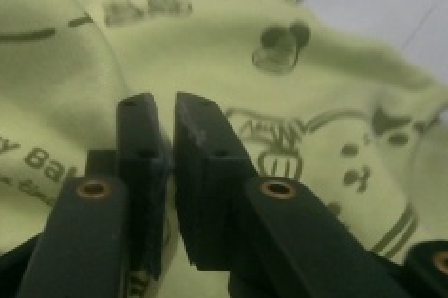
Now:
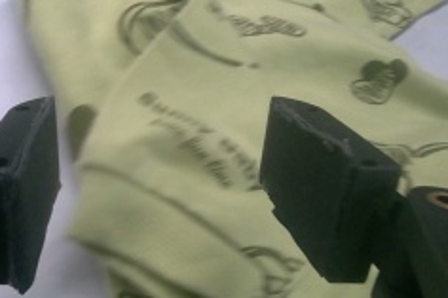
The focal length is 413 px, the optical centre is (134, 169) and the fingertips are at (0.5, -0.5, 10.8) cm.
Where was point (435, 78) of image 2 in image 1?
[342, 36]
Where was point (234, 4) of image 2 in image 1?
out of view
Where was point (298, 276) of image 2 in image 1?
[166, 285]
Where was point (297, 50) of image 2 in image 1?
[185, 28]
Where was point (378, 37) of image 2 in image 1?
out of view
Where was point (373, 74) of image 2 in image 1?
[274, 41]
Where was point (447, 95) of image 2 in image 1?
[355, 53]
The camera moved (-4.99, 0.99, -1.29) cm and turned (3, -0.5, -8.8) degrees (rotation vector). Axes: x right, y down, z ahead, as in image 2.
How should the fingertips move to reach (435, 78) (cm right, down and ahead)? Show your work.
Same point in image 1: (342, 36)
Lens distortion: small
Without the rotation = (342, 36) rotated by (-3, 0.5, 8.8) degrees = (360, 92)
Parallax in x = 360 - 435 = -75 px
Pixels from centre = 360 - 134 = 226 px
Depth = (focal length * move right - pixels from centre * move ahead) / parallax = (413 * (-4.99) - 226 * (-1.29)) / (-75) = (-2060.87 - (-291.54)) / (-75) = -1769.33 / (-75) = 23.6 cm
Right of the camera: about 17.4 cm
Down from the camera: about -5.2 cm
From the fingertips = (right, down, depth) - fingertips = (17.4, -5.2, 23.6) - (0.5, -0.5, 10.8) = (16.9, -4.7, 12.8) cm
Between the fingers? no
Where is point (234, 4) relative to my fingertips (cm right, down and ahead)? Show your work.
Same point in image 1: out of view, so can't triangulate
Depth: about 23.2 cm
Right of the camera = (x - centre x) * depth / focal length = (234 - 134) * 23.2 / 413 = 5.6 cm
Down from the camera = (y - centre y) * depth / focal length = (4 - 169) * 23.2 / 413 = -9.3 cm
From the fingertips = (right, down, depth) - fingertips = (5.6, -9.3, 23.2) - (0.5, -0.5, 10.8) = (5.1, -8.8, 12.4) cm
Between the fingers? no
